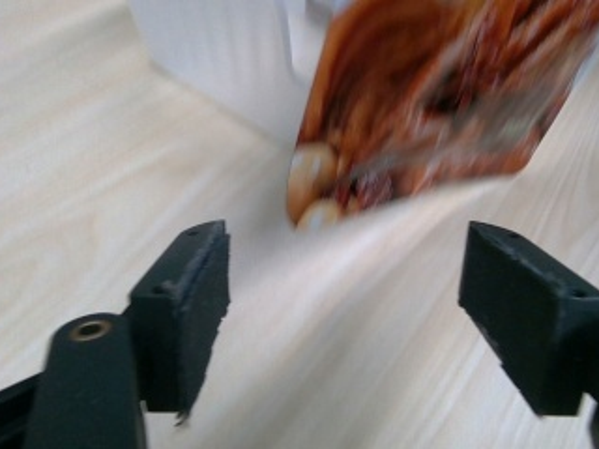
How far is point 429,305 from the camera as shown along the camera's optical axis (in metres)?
0.182

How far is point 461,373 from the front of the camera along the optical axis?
0.546 feet

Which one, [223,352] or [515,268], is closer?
[515,268]

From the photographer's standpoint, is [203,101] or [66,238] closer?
[66,238]

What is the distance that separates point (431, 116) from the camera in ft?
0.495

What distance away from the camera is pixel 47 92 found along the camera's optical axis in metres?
0.232

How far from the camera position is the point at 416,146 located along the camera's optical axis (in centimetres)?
16.3

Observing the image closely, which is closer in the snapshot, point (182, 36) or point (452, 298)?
point (452, 298)

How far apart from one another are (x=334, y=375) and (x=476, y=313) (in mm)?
85

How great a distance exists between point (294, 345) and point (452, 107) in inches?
4.45

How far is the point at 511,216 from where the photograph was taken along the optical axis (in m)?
0.211

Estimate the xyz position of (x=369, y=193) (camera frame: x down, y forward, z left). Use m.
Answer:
(-0.013, 0.173, -0.030)

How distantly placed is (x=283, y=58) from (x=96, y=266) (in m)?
0.121

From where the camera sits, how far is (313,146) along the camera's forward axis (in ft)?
0.476

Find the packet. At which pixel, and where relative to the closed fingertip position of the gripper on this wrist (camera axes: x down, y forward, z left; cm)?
[446, 96], offset (-5.4, 3.3, -4.1)

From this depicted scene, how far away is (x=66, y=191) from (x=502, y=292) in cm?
19.6

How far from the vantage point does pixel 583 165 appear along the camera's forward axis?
234 millimetres

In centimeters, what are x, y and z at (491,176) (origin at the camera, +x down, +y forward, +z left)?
(-2.6, 21.8, -10.5)
